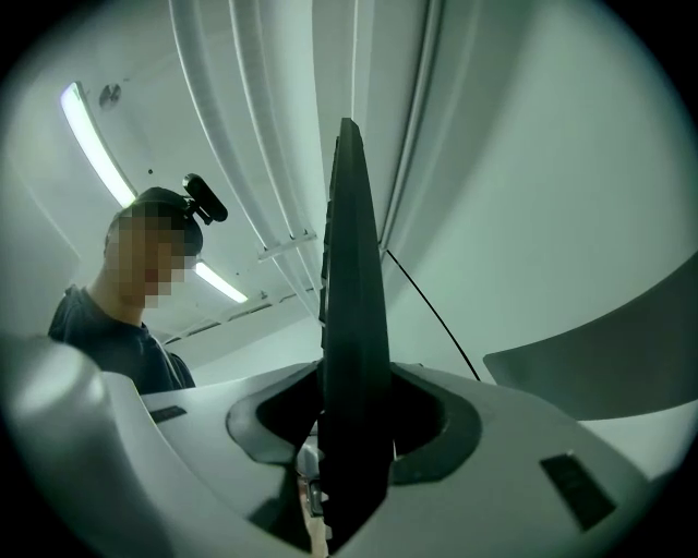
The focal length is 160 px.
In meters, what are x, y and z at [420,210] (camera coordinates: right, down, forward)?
(0.343, -0.322, 0.701)

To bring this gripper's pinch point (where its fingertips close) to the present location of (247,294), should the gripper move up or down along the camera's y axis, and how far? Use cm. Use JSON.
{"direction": "down", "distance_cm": 19.8}

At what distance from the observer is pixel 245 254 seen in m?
1.939

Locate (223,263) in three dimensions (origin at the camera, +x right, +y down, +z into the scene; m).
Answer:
(-1.615, -0.214, 1.850)

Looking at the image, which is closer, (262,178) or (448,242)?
(448,242)

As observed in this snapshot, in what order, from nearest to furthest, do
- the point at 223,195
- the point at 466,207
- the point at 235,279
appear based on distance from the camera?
1. the point at 466,207
2. the point at 223,195
3. the point at 235,279

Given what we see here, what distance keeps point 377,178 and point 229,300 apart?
2739 millimetres

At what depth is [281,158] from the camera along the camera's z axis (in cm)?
64.2

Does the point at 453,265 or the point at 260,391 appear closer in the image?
the point at 260,391

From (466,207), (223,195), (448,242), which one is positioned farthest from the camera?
(223,195)

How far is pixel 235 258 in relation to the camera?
190.1cm

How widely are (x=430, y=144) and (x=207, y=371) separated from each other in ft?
11.864

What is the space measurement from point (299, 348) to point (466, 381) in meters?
2.741

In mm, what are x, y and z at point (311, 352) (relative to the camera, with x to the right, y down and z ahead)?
(-560, 1149, 2437)

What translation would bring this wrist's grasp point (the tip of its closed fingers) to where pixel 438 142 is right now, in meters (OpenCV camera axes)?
(0.338, -0.550, 0.339)

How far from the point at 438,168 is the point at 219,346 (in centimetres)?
345.1

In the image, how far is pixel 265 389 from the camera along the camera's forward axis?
6.3cm

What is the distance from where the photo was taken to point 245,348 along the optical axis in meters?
2.352

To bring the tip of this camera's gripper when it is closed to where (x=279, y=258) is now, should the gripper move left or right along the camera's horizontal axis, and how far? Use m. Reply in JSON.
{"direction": "left", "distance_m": 0.570}

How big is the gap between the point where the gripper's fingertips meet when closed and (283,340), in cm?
278.7

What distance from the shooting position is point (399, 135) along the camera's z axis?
54.5 centimetres

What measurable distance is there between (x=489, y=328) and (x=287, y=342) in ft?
8.628

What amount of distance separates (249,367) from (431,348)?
2.574 metres

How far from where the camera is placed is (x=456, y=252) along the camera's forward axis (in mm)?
607

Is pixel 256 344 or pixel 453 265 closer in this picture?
pixel 453 265

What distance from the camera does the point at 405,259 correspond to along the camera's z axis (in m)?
0.963

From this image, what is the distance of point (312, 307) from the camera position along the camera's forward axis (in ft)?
7.186
